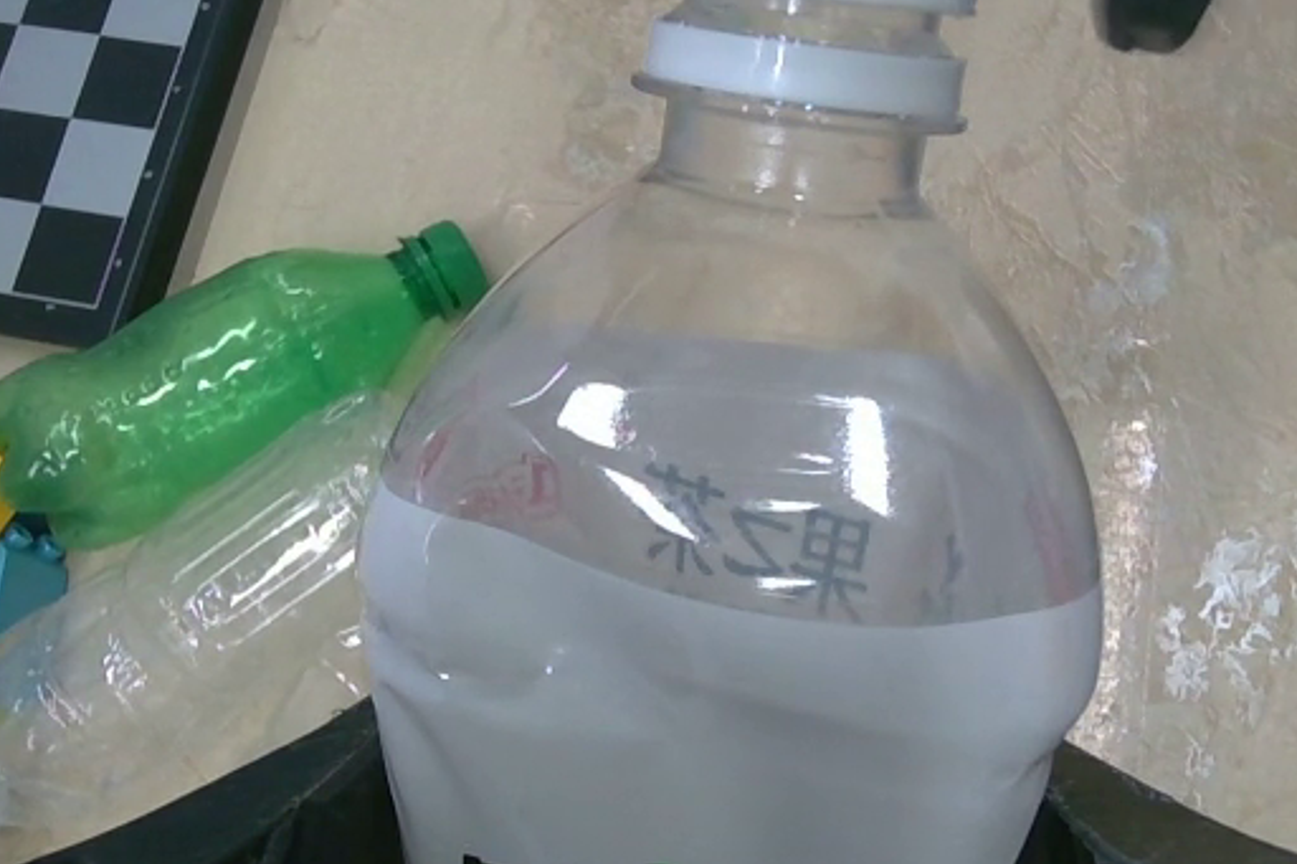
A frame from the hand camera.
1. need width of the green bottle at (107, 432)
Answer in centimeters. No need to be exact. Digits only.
5
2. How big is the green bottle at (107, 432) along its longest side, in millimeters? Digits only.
161
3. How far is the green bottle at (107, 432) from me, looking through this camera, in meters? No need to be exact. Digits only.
0.30
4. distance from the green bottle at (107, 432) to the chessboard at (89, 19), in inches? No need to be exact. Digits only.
8
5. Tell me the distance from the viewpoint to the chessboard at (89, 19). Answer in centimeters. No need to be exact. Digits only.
38
